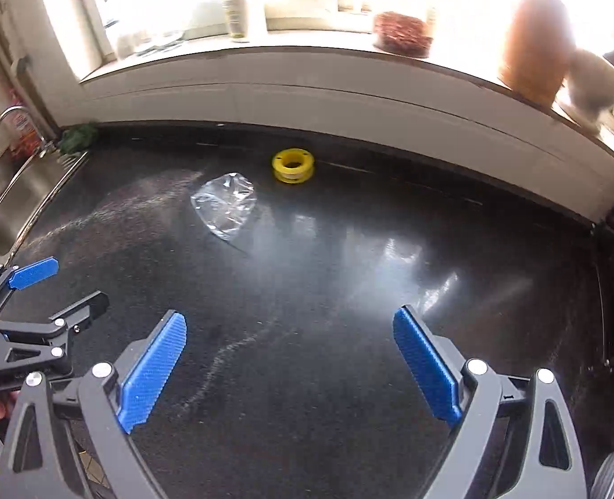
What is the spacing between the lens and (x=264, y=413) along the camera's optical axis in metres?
0.227

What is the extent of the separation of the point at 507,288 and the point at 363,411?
0.227 meters

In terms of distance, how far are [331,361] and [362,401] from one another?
51mm

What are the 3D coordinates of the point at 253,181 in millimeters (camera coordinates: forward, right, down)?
(385, -78, -99)

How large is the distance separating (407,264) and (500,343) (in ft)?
0.499

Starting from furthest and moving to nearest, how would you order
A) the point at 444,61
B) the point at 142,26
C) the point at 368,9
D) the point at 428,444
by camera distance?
1. the point at 142,26
2. the point at 368,9
3. the point at 444,61
4. the point at 428,444

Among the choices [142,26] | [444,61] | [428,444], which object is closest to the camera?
[428,444]

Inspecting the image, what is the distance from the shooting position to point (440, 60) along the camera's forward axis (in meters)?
0.235

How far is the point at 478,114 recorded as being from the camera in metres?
0.254

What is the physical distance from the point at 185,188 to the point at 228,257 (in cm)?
15.5

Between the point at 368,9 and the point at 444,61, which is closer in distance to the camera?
the point at 444,61

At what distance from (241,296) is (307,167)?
0.194 meters

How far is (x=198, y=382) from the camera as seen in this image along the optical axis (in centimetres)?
24.2

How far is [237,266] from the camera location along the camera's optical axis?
31.3 centimetres

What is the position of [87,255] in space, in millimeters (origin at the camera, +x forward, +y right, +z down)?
(331, -345, 14)

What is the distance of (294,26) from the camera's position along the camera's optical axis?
1.006ft

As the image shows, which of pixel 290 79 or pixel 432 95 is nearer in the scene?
pixel 432 95

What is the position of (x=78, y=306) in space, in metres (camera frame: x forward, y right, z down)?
(0.133, -0.152, 0.041)

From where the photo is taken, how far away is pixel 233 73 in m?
0.323

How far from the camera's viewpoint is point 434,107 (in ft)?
0.902

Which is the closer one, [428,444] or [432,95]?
[428,444]

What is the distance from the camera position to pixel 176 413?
0.731ft

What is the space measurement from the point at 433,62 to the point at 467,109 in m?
0.070
